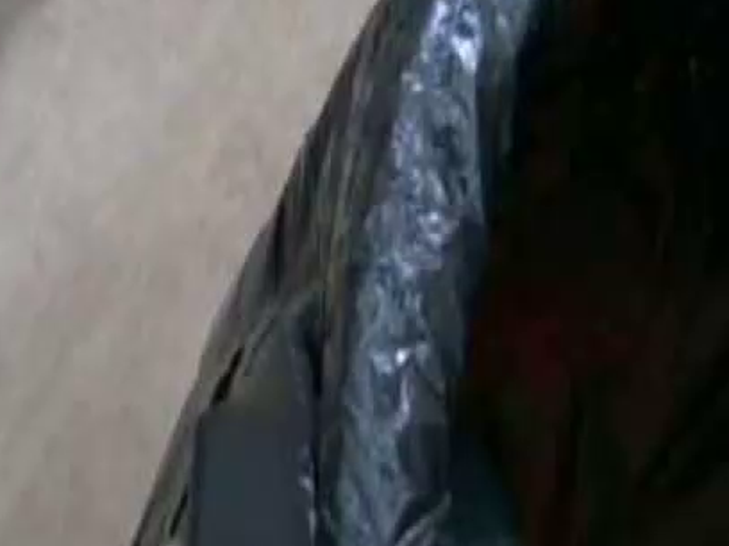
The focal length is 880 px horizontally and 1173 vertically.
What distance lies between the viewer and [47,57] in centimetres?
57.0

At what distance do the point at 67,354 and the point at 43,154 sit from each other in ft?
0.376

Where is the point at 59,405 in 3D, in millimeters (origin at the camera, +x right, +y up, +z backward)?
(-164, -53, -452)

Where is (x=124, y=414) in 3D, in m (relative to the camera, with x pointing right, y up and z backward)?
(-0.130, -0.058, -0.459)

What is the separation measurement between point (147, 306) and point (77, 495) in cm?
9.9

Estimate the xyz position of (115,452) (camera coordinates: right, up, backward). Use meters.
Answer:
(-0.132, -0.071, -0.447)

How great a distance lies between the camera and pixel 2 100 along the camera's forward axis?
21.39 inches

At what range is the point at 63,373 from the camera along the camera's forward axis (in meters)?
0.462

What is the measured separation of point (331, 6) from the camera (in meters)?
0.655

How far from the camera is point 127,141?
551mm

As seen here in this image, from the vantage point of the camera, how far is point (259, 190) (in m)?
0.555

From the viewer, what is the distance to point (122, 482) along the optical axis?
1.441 feet

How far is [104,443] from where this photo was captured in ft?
1.469

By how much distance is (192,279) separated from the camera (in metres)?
0.512
